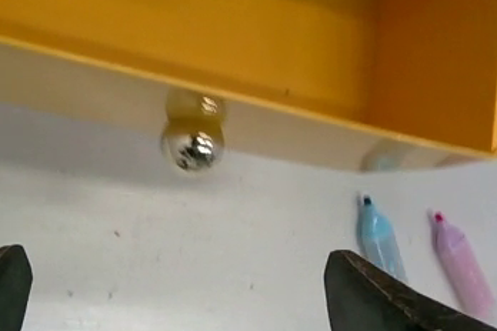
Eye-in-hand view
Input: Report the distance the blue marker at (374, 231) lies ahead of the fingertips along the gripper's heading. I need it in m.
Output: 0.144 meters
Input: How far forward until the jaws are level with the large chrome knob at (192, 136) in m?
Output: 0.057 meters
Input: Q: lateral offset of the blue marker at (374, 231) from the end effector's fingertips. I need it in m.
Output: 0.127 meters right
